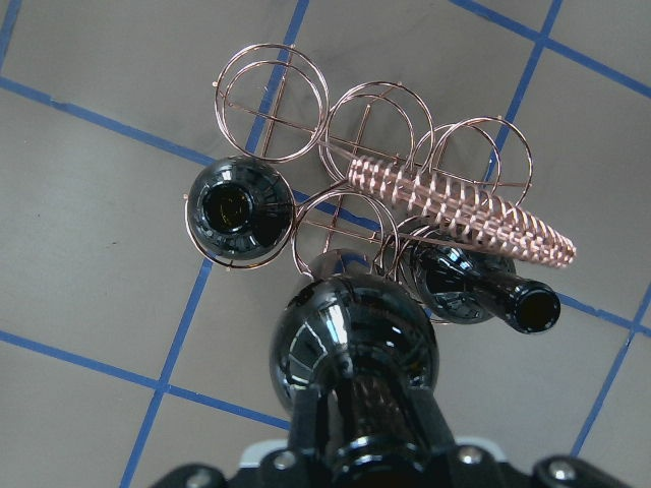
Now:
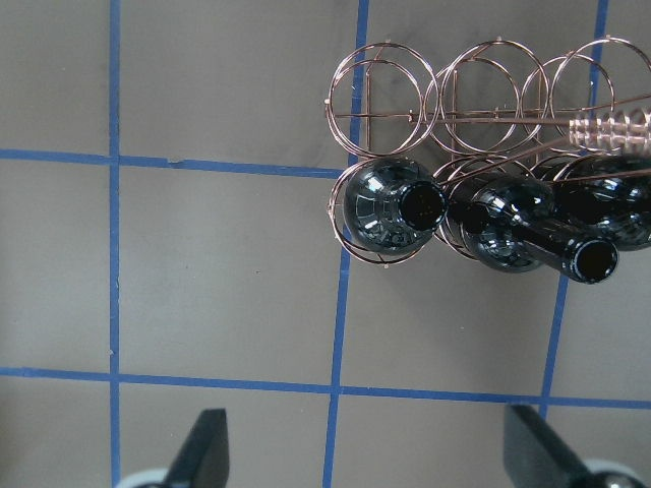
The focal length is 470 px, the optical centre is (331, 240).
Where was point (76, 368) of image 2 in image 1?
out of view
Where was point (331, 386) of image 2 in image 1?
[158, 382]
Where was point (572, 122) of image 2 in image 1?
[355, 162]
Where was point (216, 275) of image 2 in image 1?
[68, 232]
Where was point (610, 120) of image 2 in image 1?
[387, 170]
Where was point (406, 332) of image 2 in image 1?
[251, 347]
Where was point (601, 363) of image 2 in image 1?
hidden
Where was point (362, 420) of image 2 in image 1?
[181, 425]
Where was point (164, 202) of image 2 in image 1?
[33, 140]
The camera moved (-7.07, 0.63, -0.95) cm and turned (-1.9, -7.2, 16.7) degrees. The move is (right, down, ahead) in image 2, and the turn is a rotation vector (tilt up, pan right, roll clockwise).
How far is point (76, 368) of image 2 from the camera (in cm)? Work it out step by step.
In image 1: out of view, so can't triangulate
Estimated depth ~ 51.7 cm
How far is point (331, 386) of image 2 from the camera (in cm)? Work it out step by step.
In image 1: (158, 382)
Lens distortion: small
Without the rotation = (158, 382) rotated by (1.9, 7.2, -16.7) degrees = (266, 395)
Disparity in x = 266 - 331 = -65 px
Pixels from centre = 266 - 331 = -65 px
Depth = (focal length * move right - pixels from centre * move ahead) / disparity = (470 * (-7.07) - (-65) * (-0.95)) / (-65) = (-3322.9 - 61.75) / (-65) = -3384.65 / (-65) = 52.1 cm
